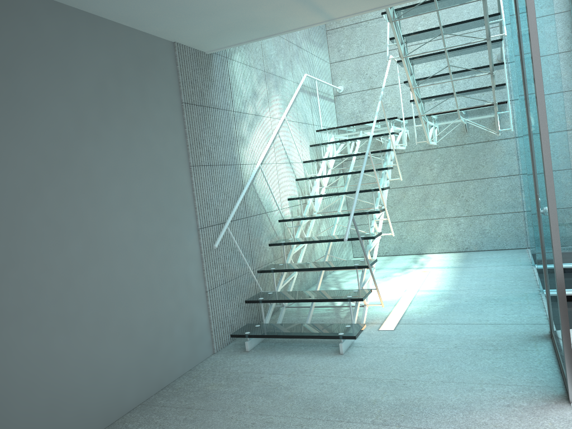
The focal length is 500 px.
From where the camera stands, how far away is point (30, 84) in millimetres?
2127

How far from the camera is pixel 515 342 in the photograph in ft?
8.98

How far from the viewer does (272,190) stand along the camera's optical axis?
13.8ft

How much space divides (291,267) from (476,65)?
11.2 ft

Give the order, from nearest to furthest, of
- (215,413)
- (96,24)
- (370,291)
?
(215,413)
(96,24)
(370,291)

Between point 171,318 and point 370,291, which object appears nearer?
point 171,318

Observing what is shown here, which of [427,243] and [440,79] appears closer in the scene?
[440,79]

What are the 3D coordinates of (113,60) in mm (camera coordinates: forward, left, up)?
(2609, 911, 724)

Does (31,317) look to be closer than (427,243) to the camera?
Yes

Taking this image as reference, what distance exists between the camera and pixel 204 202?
3249 millimetres

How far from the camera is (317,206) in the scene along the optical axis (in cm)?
455

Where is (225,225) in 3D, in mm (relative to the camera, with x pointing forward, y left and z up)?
(3272, 397, -185)

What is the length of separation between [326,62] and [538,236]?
363 cm

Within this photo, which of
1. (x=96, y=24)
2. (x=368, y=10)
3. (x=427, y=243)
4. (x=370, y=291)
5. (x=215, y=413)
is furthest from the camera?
(x=427, y=243)

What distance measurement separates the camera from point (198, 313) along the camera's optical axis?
121 inches

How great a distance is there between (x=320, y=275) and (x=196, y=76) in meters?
1.64

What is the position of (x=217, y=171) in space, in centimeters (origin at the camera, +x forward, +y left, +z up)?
(343, 47, 18)

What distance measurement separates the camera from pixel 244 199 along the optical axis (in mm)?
3755

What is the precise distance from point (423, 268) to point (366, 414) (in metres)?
3.08

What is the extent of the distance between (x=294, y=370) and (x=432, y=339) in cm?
86

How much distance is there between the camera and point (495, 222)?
18.0 ft

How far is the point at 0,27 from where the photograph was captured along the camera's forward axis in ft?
6.64

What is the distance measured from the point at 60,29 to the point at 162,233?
1.17 m
